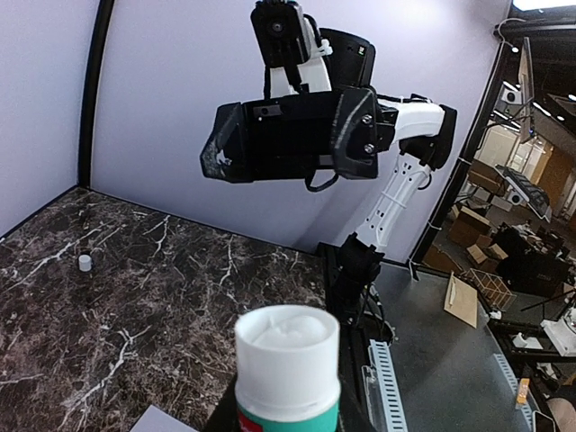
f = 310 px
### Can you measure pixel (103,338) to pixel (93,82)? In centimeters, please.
65.7 cm

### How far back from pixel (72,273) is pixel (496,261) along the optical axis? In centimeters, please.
232.1 cm

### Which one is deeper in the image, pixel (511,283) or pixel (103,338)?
Pixel (511,283)

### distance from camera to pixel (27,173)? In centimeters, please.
54.3 cm

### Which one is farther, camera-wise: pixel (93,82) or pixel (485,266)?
Pixel (485,266)

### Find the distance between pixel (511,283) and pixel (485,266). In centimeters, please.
36.3 cm

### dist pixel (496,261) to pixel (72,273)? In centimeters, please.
362.4 cm

